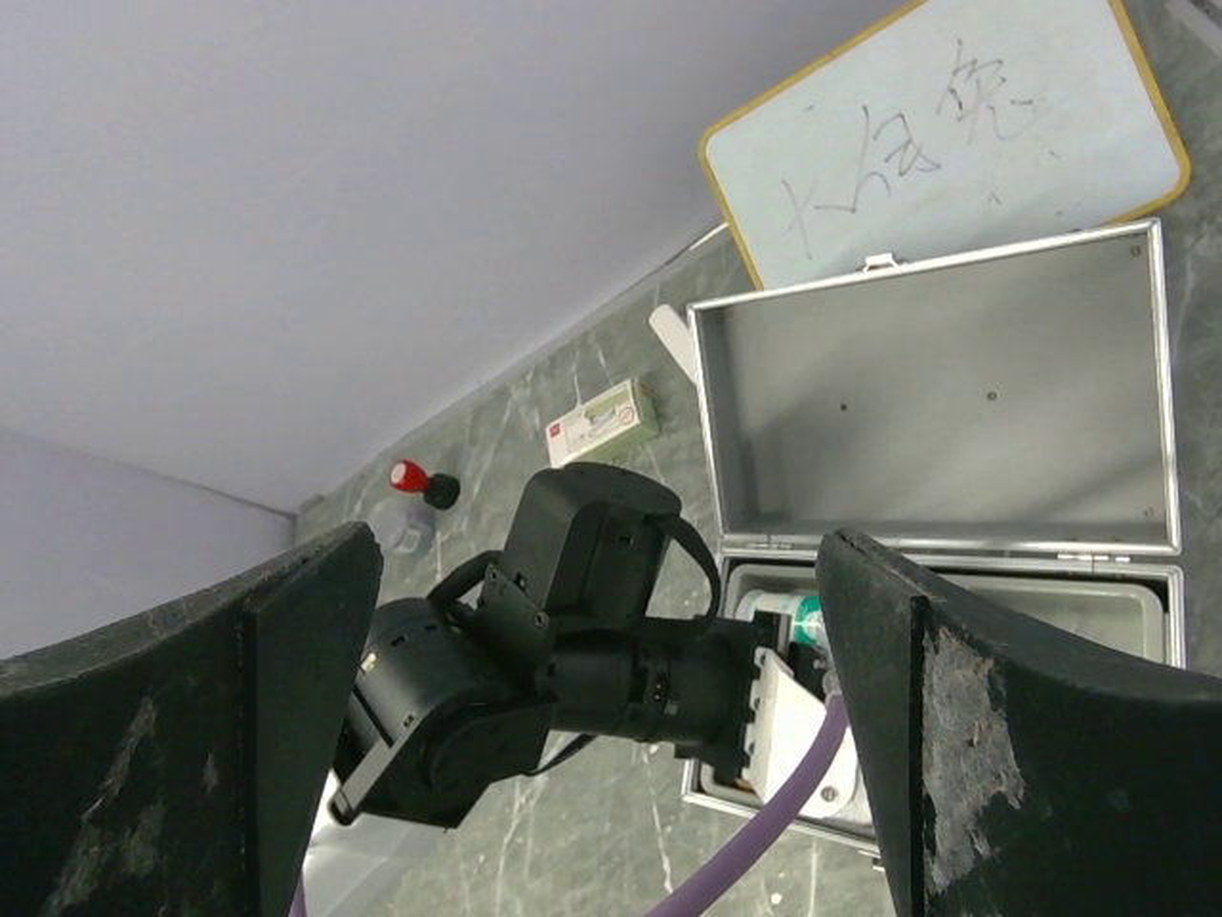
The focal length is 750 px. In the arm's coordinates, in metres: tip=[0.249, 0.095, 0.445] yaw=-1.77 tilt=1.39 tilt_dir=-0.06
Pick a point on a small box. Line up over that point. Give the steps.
Small box: pixel (965, 409)
Going straight down, the gripper lands at: (1040, 732)
Offset right in the image ≈ 0.018 m (measured in the arm's xy plane; from this camera angle, the point appears left of the landing spot)
Offset up in the image ≈ 0.166 m
Image right, in the arm's axes = (cos(yaw), sin(yaw)) = (cos(-1.77), sin(-1.77)) = (-0.198, -0.980)
Image up, in the arm's axes = (-sin(yaw), cos(yaw)) = (0.980, -0.198)
Move = offset right × image right + offset up × image up = 0.018 × (-0.198, -0.980) + 0.166 × (0.980, -0.198) = (0.159, -0.051) m
New position = tip + move = (0.249, 0.095) + (0.159, -0.051) = (0.408, 0.044) m
Distance to move = √(0.159² + (-0.051)²) = 0.167 m
Lined up to begin with (within 0.02 m)? 0.167 ≥ 0.02, so no
